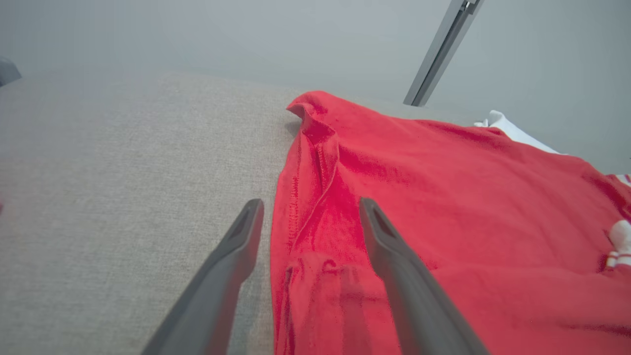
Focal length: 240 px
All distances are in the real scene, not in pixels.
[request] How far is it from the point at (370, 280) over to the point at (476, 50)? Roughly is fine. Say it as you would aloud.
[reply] sixty-nine centimetres
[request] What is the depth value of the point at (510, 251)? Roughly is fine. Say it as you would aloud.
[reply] eighteen centimetres
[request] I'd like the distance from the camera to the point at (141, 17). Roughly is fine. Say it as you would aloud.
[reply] forty-six centimetres
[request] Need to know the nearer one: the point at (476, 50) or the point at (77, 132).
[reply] the point at (77, 132)
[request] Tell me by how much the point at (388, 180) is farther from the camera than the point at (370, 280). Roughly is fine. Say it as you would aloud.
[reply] seven centimetres
